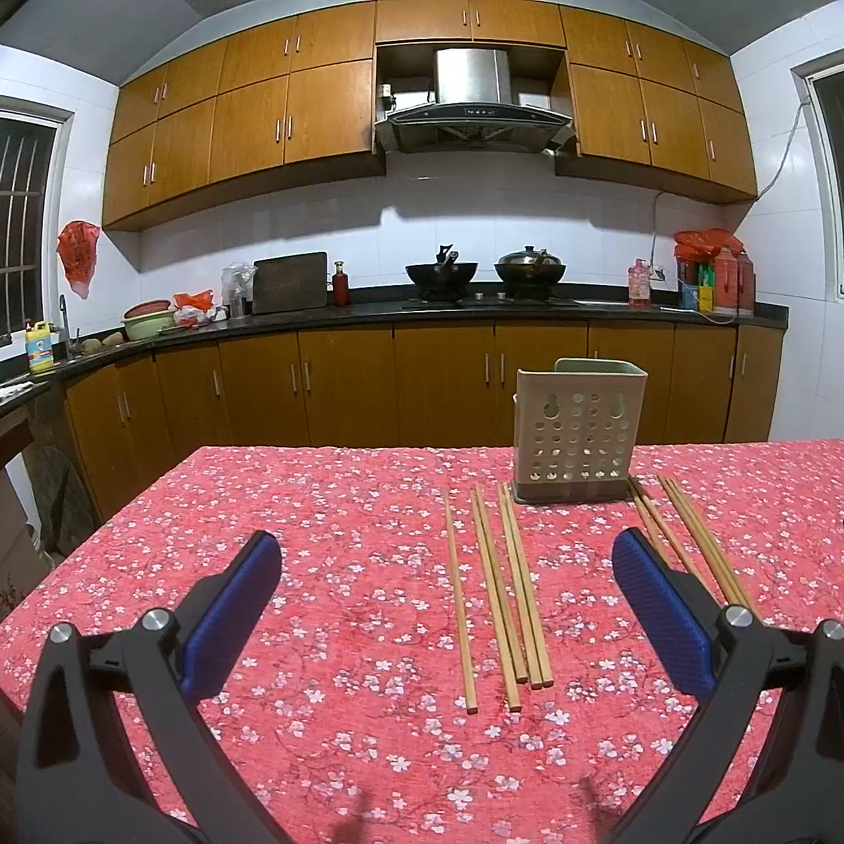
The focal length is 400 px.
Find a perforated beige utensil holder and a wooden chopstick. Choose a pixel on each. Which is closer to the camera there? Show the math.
Perforated beige utensil holder: pixel (578, 414), depth ≈ 38.6 cm
Wooden chopstick: pixel (474, 499), depth ≈ 43.0 cm
Depths: 38.6 < 43.0
Closer: perforated beige utensil holder
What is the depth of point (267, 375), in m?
1.525
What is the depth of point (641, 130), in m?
1.374
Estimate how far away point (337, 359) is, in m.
1.514
